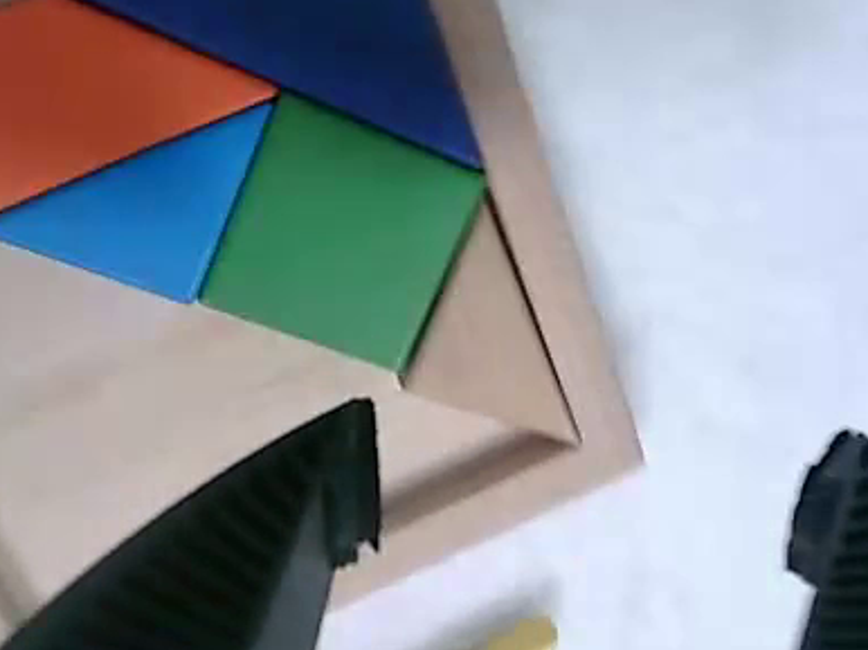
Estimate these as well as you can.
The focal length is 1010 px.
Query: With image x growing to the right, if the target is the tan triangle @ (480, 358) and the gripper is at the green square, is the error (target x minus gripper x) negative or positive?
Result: positive
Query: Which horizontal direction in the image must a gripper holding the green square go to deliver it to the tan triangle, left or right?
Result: right
